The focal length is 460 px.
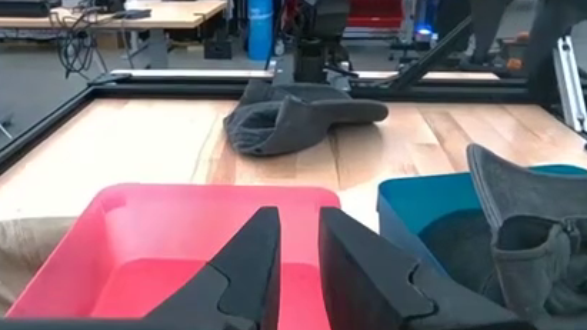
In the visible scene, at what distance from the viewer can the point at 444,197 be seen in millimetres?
381

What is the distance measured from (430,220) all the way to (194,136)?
36.8cm

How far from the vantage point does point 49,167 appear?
0.538 m

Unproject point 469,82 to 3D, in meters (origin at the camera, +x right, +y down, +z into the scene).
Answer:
(0.301, -0.143, 0.816)

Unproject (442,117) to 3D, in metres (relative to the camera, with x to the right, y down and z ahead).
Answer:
(0.222, -0.071, 0.712)

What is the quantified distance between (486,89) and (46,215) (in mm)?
686

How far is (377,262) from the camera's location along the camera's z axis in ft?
0.252

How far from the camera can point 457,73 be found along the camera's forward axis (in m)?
0.854

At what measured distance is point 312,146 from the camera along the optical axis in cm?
60.8

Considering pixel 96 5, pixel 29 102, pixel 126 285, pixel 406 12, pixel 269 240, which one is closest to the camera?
pixel 269 240

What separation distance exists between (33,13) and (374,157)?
2.400m

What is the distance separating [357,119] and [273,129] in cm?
13.7

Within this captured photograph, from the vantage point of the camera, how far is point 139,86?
0.790 metres

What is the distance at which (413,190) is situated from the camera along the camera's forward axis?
38.0 cm

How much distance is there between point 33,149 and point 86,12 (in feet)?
6.261

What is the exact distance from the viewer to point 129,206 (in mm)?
357

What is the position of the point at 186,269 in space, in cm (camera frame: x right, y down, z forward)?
(-8.6, 8.3, 36.7)

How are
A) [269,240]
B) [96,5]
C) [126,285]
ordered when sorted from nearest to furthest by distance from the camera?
[269,240]
[126,285]
[96,5]

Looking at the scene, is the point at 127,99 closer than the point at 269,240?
No

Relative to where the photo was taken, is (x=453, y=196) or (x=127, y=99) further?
(x=127, y=99)

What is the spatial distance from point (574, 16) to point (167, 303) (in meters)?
0.393

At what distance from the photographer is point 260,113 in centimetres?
60.6

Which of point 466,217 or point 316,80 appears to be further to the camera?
point 316,80
